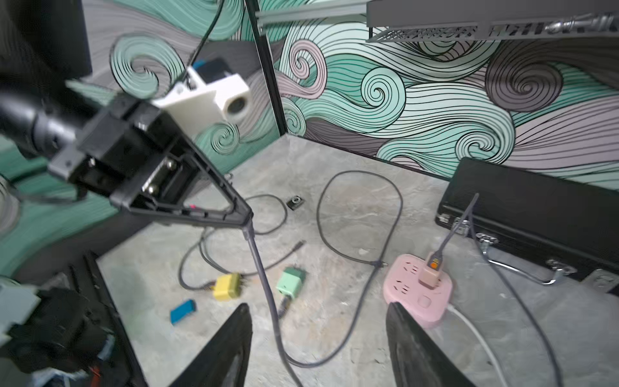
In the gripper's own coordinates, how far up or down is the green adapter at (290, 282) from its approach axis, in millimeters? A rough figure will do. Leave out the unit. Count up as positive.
-243
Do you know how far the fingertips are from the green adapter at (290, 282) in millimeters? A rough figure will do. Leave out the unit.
341
